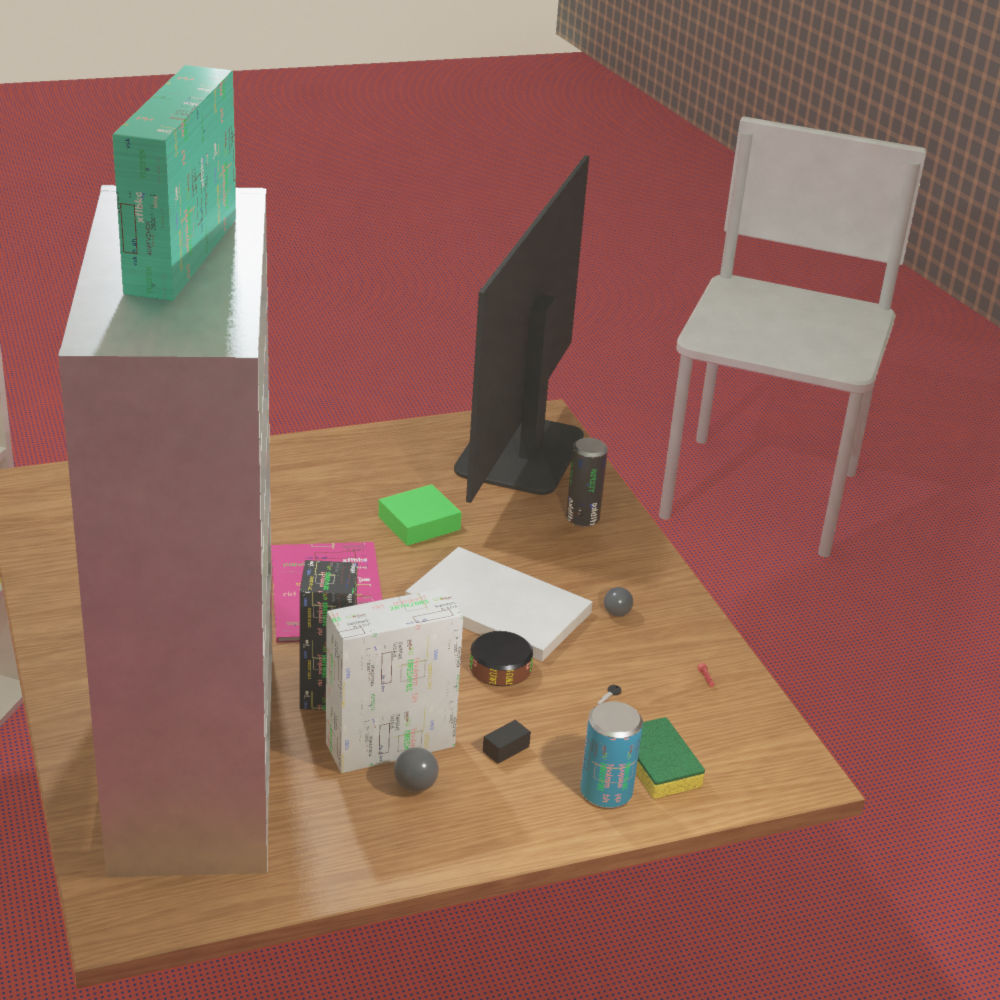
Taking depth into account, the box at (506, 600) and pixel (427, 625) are 0.38 metres apart.
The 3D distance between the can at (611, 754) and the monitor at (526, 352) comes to 0.82 metres.
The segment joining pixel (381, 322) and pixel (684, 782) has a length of 2.81 metres.
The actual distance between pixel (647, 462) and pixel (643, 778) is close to 2.12 metres.
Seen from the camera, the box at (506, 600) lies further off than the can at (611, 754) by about 0.37 metres.
